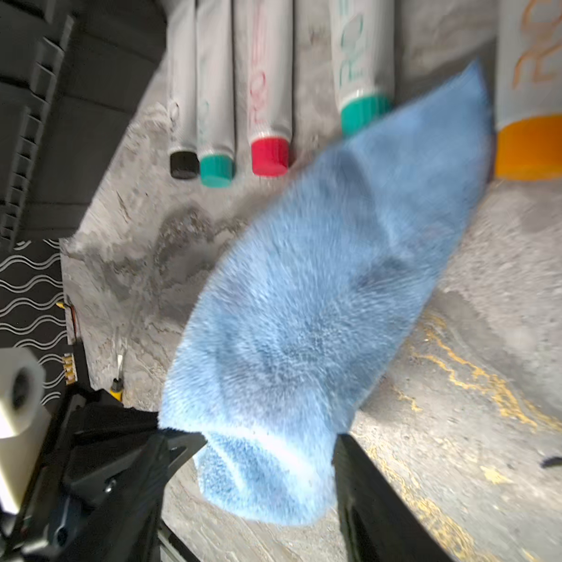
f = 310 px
**Distance and direction, both horizontal and vertical, from the gripper's aim to the toothpaste tube seen at x=271, y=38? Round it.**
Move the gripper 0 inches to the right and 5 inches up.

**left or right of the gripper, the fluffy blue cloth seen at x=309, y=307?**
right

**How far in front of the end effector tip, along its axis, is the fluffy blue cloth seen at x=309, y=307? Round it.**
The fluffy blue cloth seen at x=309, y=307: 4 inches.

**Can you tell how far the toothpaste tube seen at x=271, y=38 is from the camera? Round it.**
Somewhere near 9 inches.

